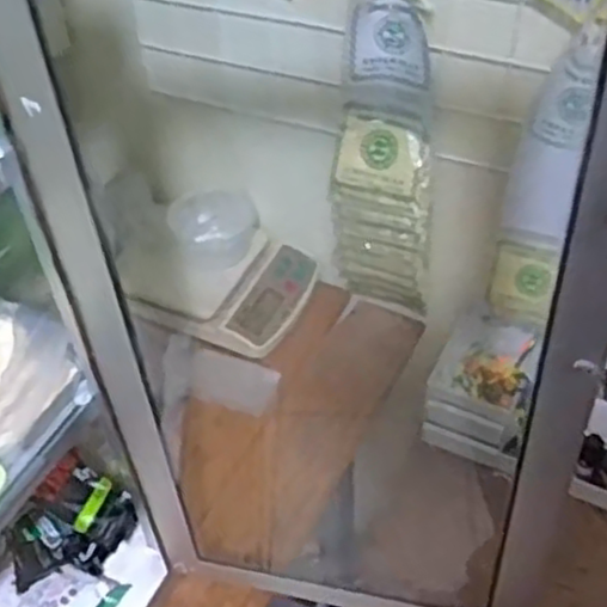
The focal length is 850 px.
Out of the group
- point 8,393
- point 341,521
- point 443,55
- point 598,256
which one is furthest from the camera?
point 341,521

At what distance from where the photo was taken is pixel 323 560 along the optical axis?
110.6 cm

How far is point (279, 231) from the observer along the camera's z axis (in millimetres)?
997

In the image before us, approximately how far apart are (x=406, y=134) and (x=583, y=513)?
0.416m

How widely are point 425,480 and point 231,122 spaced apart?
443 millimetres

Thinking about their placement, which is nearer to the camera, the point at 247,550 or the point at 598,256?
the point at 598,256

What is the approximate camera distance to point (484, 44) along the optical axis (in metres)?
0.741

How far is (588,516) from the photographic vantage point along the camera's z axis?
0.871 m

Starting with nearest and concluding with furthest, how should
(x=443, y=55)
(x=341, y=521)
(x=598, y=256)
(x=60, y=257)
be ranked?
(x=598, y=256), (x=60, y=257), (x=443, y=55), (x=341, y=521)

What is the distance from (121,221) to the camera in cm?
96.9

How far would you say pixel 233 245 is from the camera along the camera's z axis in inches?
38.38

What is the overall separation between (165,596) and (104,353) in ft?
1.062

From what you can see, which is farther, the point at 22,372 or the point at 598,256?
the point at 22,372

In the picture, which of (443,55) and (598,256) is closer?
(598,256)

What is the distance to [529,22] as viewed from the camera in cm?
70.8

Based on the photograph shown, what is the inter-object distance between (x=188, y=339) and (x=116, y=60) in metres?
0.310

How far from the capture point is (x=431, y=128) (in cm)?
83.6

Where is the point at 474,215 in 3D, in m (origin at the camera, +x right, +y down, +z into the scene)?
(0.172, -0.088, 0.866)

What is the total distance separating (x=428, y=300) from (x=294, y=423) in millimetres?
220

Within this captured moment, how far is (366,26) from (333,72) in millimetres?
94

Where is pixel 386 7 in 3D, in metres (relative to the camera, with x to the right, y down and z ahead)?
(0.072, -0.259, 0.749)

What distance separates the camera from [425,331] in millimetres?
990

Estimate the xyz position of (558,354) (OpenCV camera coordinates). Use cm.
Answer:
(12.9, 2.6, 43.8)
